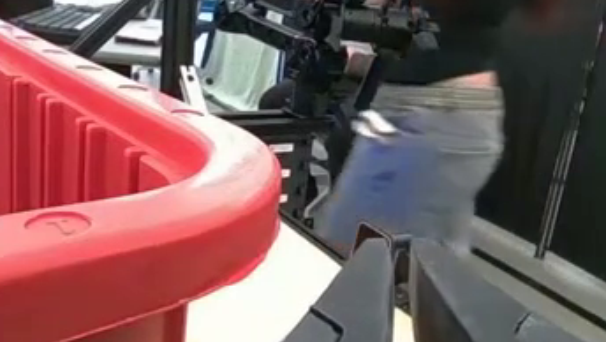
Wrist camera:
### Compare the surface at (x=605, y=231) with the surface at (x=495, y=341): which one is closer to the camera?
The surface at (x=495, y=341) sits closer.

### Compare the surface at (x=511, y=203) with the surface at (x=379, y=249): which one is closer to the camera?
The surface at (x=379, y=249) sits closer.

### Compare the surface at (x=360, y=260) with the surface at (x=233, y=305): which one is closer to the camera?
The surface at (x=360, y=260) sits closer.

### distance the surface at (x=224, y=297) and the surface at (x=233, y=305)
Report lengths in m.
I get 0.015 meters.

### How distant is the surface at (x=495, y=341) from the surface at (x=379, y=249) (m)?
It's about 0.035 meters.

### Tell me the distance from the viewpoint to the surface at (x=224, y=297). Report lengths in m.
Looks like 0.450 meters.

